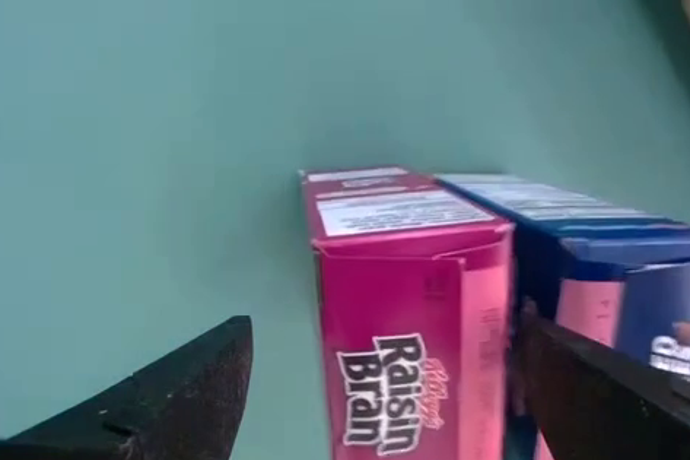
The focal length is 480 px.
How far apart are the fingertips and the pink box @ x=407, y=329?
Approximately 0.7cm
